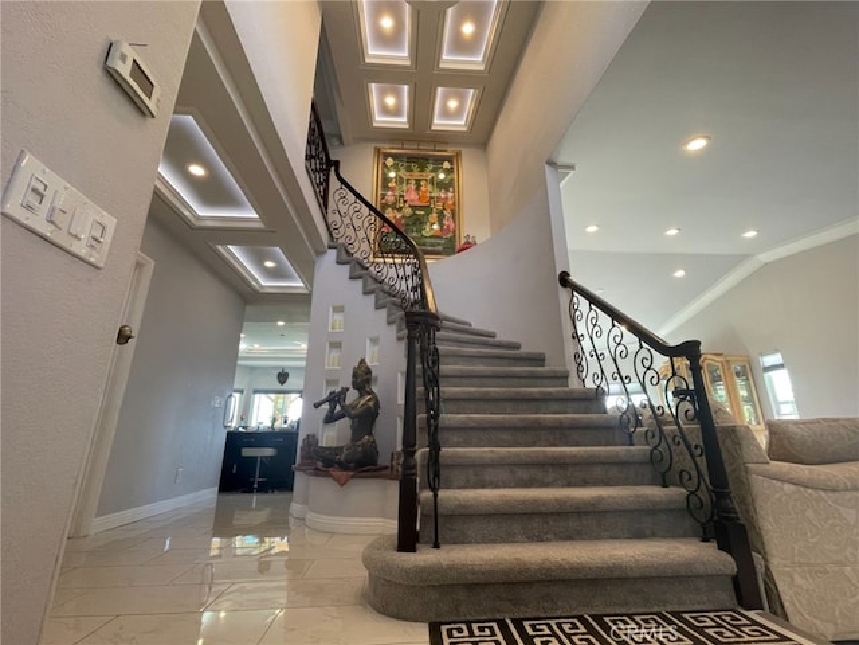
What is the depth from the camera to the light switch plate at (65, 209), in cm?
82.3
